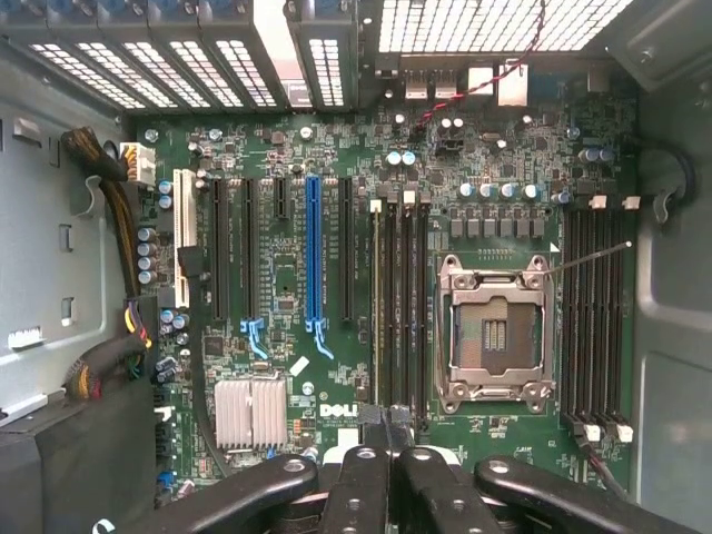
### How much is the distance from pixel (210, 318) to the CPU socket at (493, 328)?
18.3 cm.

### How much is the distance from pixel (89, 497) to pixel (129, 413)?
4.7 cm.

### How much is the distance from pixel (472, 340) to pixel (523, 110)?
14.5 cm.

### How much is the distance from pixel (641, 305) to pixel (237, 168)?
27.5 cm.

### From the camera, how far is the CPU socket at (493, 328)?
28.2 cm.

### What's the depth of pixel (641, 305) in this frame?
28.0 cm.

